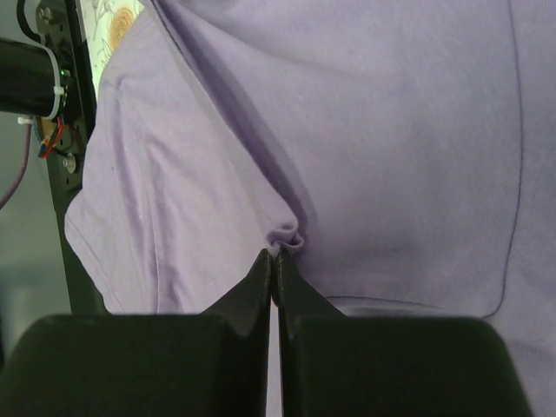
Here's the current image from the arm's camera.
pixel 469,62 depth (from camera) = 12.6 centimetres
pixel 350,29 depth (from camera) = 15.3 centimetres
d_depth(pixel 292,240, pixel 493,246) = 4.1 centimetres
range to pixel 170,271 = 24.9 centimetres
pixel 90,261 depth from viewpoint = 32.4 centimetres
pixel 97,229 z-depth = 31.1 centimetres
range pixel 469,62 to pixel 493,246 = 6.9 centimetres
